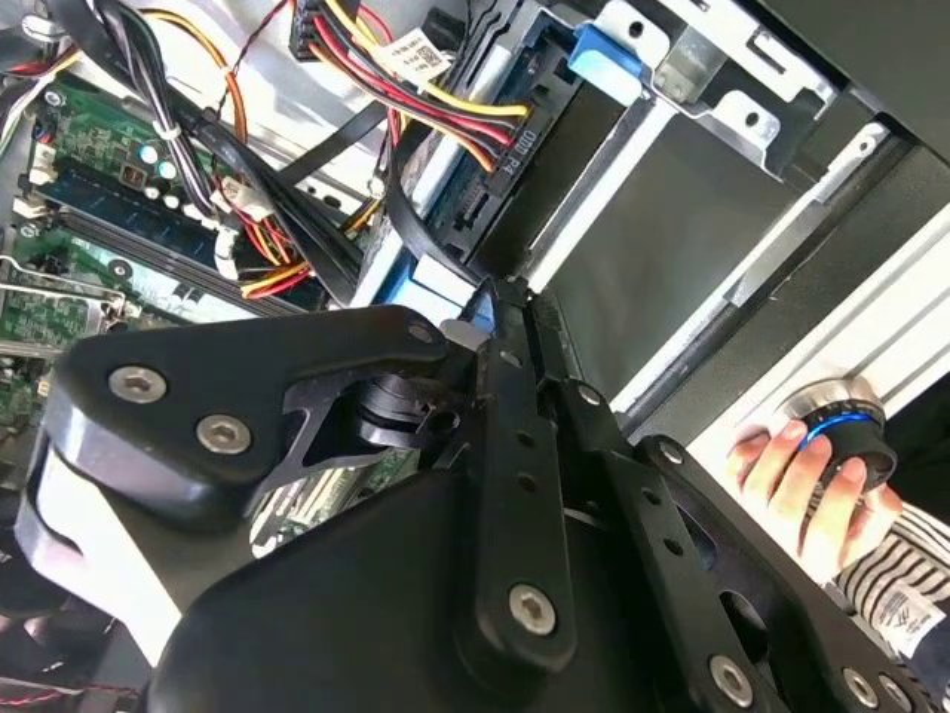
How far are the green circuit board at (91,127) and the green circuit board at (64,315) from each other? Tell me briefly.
111 mm
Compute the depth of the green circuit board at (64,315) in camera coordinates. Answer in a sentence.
Its depth is about 321 mm.
